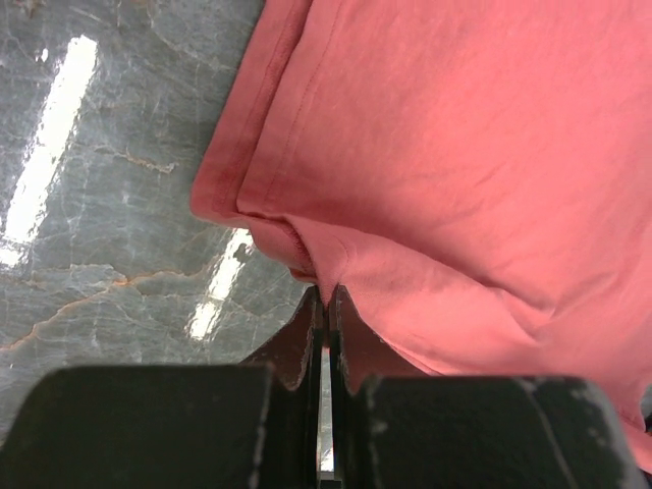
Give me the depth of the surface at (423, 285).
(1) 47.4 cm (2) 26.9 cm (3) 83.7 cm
(2) 26.9 cm
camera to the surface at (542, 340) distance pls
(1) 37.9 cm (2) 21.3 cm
(1) 37.9 cm
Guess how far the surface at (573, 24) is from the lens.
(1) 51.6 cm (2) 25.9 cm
(2) 25.9 cm
